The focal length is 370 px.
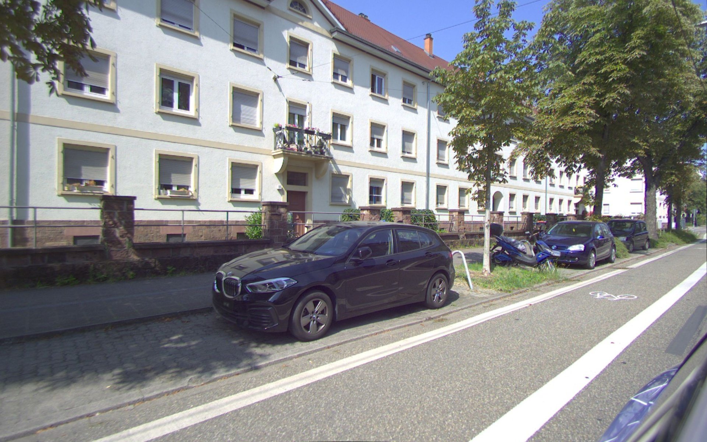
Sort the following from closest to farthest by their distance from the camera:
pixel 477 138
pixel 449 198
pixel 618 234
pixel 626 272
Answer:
pixel 477 138, pixel 626 272, pixel 618 234, pixel 449 198

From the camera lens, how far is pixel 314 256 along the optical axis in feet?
16.0

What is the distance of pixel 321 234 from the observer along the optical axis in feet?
19.0

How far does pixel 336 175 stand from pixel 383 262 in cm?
1392

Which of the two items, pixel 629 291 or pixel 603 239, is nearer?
pixel 629 291

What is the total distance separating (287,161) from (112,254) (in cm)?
1028

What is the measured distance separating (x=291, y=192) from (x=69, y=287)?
11.3 m

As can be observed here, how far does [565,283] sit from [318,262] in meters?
7.09

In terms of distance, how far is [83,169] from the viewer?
12.0m

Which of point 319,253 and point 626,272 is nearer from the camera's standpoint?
point 319,253

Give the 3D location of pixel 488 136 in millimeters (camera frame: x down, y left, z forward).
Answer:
(-1838, -3321, 8721)

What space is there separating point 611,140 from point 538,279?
10.1 meters

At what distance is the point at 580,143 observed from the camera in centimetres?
1431

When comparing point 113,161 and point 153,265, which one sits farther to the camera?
point 113,161

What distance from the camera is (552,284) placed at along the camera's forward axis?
28.5 ft

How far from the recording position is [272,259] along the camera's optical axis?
4.90m

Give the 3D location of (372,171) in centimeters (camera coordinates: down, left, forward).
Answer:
(-246, -130, 2044)

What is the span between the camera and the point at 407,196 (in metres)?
22.7

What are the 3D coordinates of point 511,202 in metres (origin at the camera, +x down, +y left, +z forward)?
(-1.25, -14.20, 31.88)

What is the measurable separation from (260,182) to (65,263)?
9.59 metres

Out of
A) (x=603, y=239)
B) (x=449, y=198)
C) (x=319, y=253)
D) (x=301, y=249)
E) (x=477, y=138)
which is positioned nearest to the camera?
(x=319, y=253)

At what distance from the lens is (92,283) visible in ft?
22.1

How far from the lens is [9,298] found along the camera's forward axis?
18.1 feet
